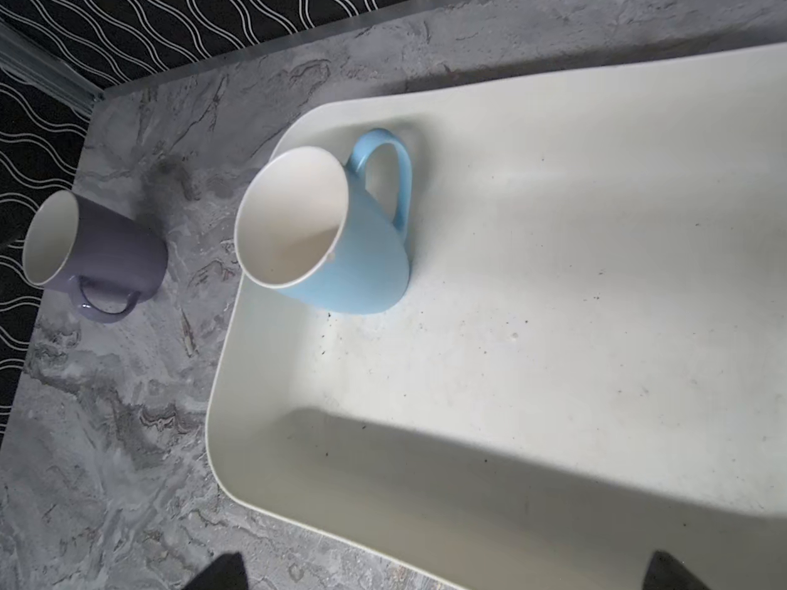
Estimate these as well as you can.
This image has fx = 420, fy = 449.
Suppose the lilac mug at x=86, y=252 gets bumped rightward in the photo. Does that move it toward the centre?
yes
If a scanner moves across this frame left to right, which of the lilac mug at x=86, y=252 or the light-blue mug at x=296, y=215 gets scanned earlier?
the lilac mug
